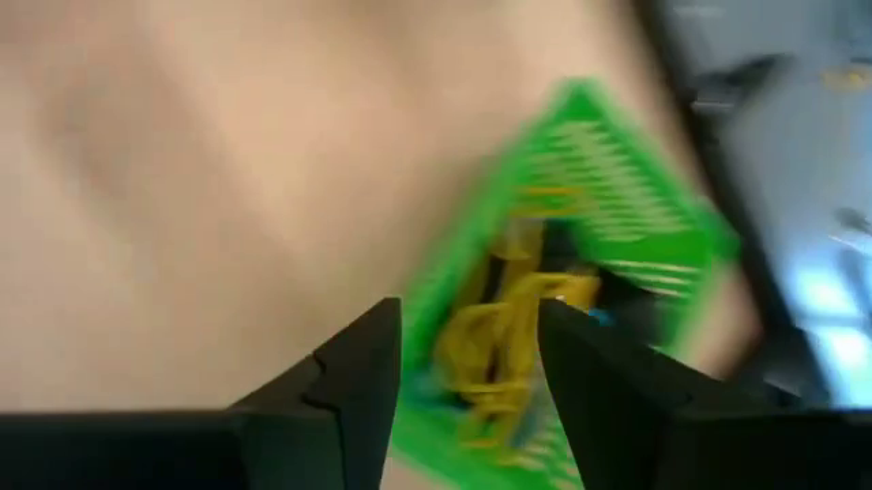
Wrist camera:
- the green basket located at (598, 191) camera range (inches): 8
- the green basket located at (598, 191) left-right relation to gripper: right
